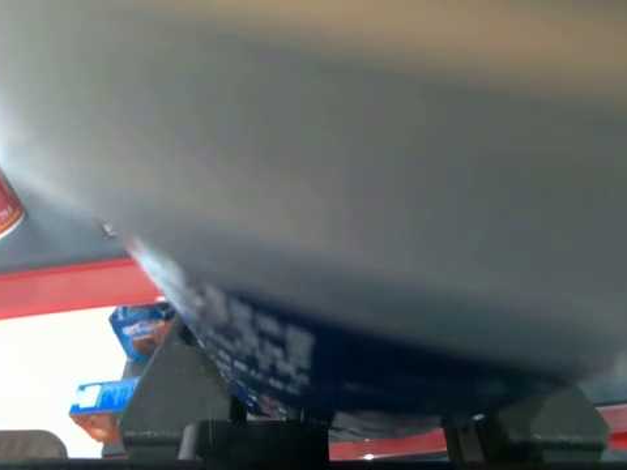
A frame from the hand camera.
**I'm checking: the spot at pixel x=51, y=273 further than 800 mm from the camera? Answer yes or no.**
No.

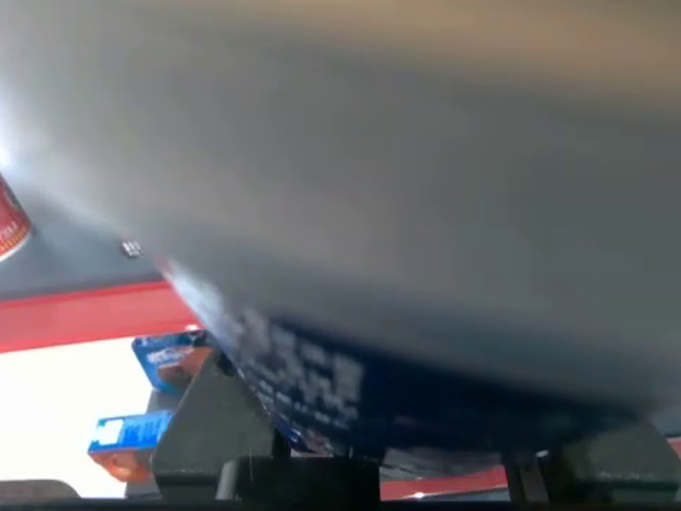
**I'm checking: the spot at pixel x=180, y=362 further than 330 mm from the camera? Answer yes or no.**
Yes.

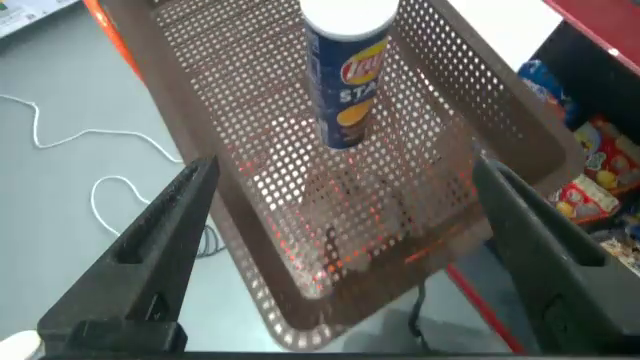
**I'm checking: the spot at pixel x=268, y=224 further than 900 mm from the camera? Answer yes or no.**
No.

